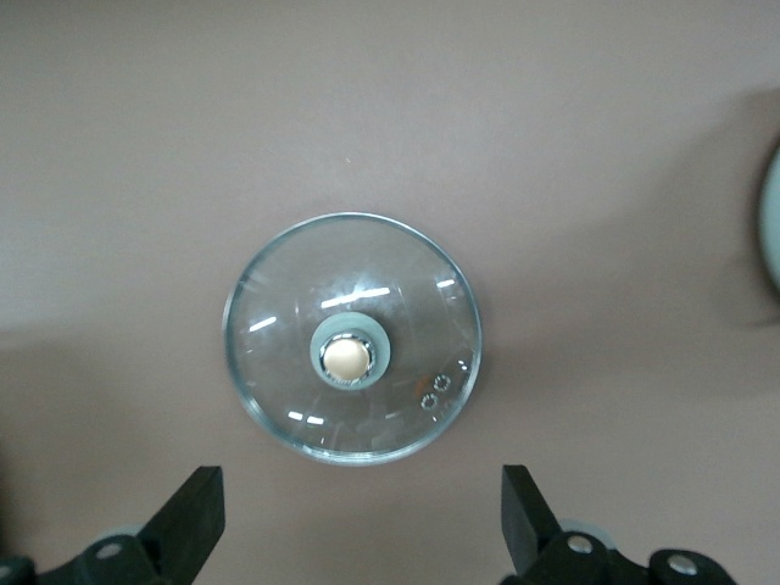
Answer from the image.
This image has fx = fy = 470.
> the lid at [282, 354], width
(in inches) Return JSON.
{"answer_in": 9.5}
